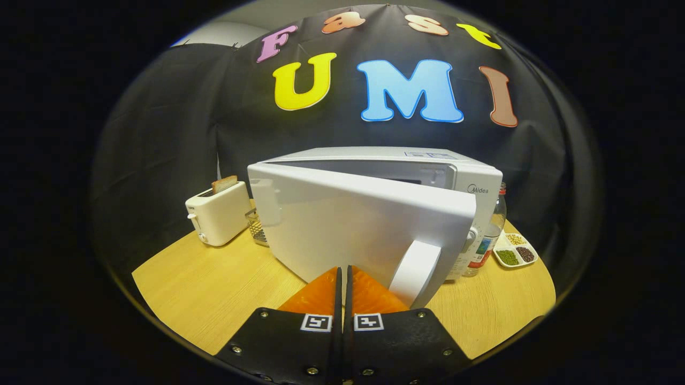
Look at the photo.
Estimate depth: the toaster at <218, 214>. Give it in m. Digits only. -> 0.399
Estimate depth: the bottle at <489, 235>. Give it in m. Digits only. -> 0.216
Estimate depth: the point at <480, 126>. Give it in m. Digits only. -> 0.404
